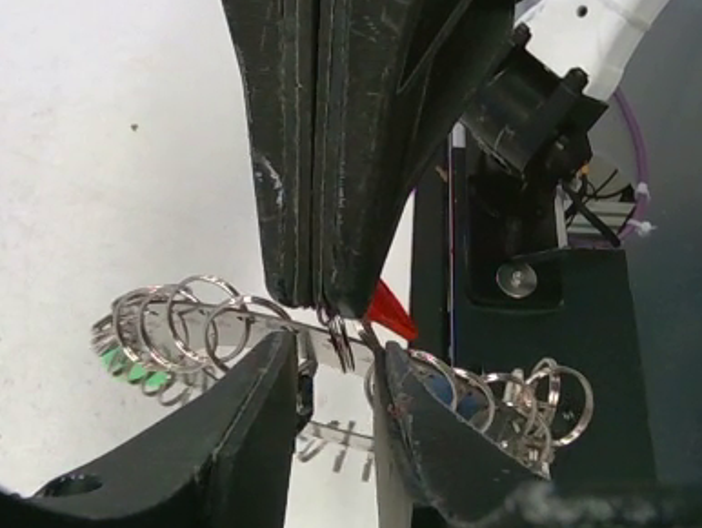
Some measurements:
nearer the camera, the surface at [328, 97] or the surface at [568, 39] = surface at [328, 97]
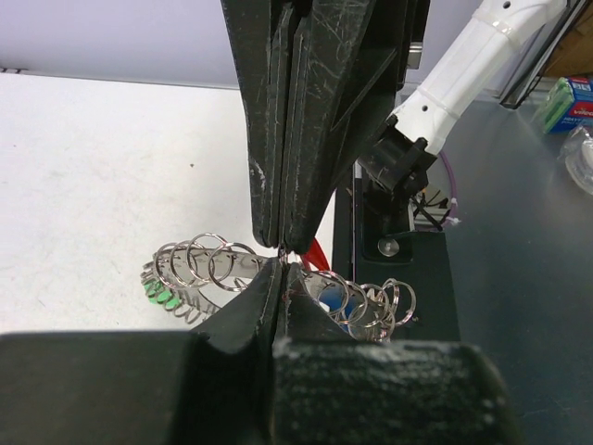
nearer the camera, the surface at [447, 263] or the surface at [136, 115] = surface at [447, 263]
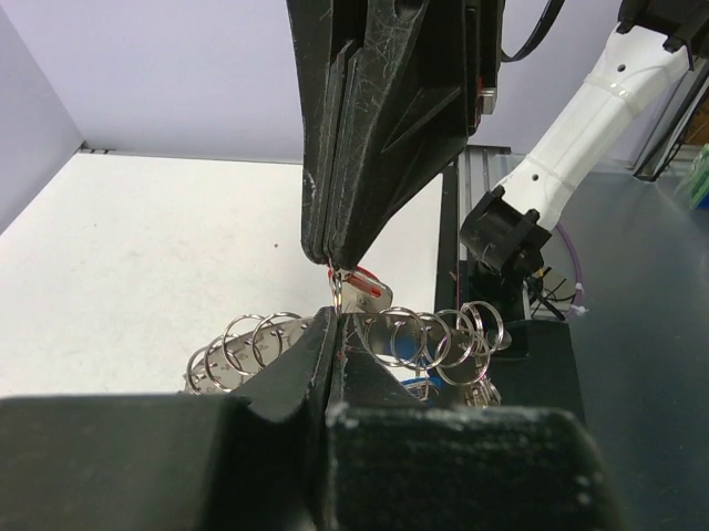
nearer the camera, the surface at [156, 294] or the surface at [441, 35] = surface at [441, 35]
